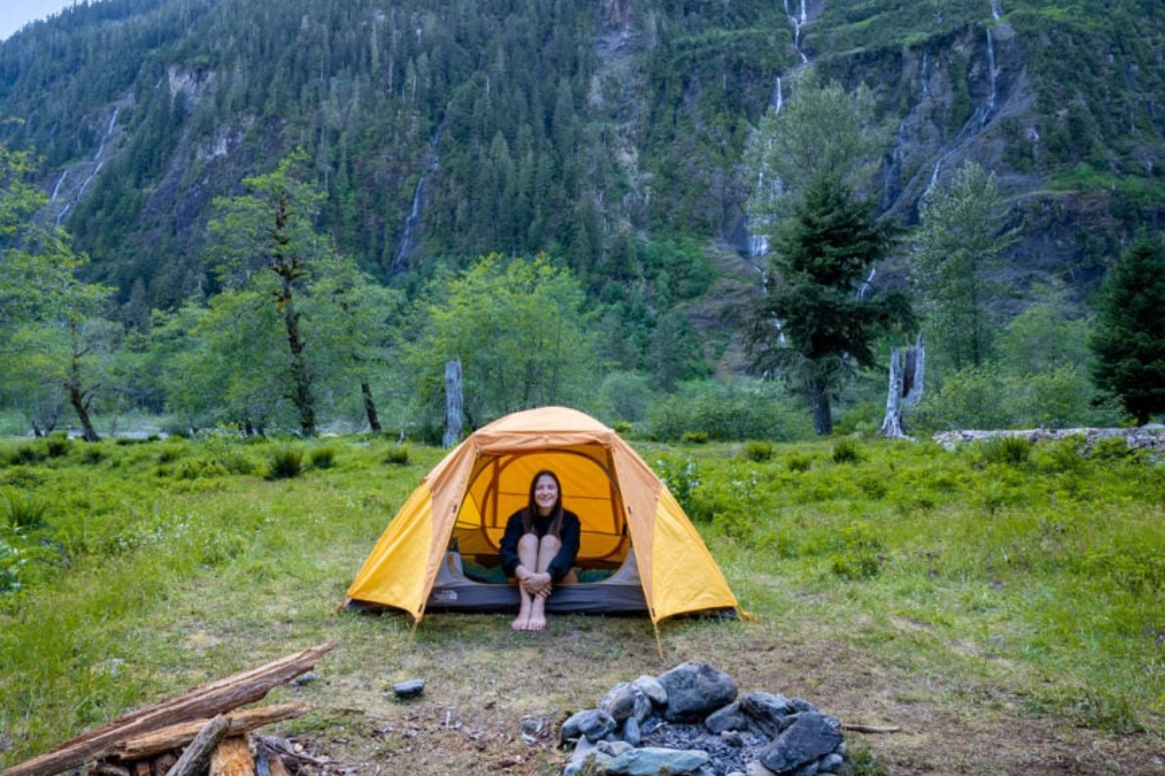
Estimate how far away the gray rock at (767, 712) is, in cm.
397.3
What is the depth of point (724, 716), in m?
4.027
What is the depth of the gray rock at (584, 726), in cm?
416.4
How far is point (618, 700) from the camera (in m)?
4.250
